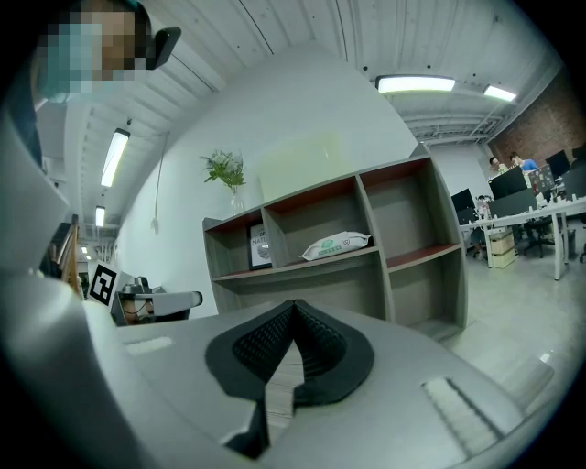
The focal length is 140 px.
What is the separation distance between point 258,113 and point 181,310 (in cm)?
100.2

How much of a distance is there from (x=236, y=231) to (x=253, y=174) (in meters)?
0.292

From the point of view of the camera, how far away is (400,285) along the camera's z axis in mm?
407

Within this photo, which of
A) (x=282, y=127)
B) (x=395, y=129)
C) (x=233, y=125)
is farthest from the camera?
(x=233, y=125)

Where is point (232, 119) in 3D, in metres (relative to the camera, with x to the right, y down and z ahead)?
(-0.450, -0.790, 0.754)

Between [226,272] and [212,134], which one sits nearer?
[226,272]

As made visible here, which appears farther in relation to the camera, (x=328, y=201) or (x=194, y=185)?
(x=194, y=185)

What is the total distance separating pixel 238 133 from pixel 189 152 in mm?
562

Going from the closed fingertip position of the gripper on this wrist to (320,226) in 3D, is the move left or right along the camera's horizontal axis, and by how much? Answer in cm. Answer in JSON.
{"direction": "right", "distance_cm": 9.6}

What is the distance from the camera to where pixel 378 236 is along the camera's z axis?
331mm

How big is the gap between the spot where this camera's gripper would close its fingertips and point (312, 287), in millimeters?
434

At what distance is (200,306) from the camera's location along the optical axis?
0.712 m

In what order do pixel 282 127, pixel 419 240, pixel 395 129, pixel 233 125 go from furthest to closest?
pixel 233 125 > pixel 282 127 > pixel 395 129 > pixel 419 240

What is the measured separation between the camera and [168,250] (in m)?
0.882

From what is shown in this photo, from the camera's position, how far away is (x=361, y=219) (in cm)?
46.6

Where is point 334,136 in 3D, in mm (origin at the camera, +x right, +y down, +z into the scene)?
(167, -419, 524)

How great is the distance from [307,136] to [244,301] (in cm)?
83.6

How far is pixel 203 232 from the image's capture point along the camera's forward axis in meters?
0.534

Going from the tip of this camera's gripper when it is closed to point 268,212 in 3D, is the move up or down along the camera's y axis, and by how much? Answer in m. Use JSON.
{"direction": "up", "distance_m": 0.120}

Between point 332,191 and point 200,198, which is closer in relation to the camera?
point 332,191

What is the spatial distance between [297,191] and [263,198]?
250mm

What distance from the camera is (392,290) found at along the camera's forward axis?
415 millimetres

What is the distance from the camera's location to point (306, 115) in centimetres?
57.5

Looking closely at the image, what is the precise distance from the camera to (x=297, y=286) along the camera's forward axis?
0.524 metres

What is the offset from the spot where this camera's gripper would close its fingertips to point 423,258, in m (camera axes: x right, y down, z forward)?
(0.342, 0.016, 0.179)

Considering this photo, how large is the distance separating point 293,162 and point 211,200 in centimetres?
52.5

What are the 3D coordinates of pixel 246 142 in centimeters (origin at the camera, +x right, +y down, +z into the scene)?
(-28.2, -51.2, 67.8)
